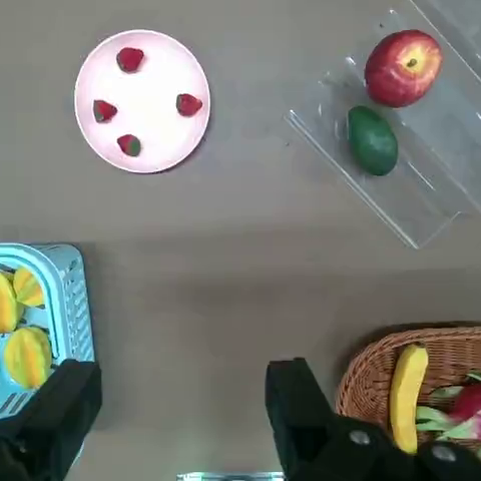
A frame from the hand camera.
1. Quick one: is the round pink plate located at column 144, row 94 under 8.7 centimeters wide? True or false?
false
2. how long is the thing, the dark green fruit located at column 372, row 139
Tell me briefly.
It's about 10 centimeters long.
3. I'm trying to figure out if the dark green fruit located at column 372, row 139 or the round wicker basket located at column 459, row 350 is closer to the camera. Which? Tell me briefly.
I'd say the dark green fruit.
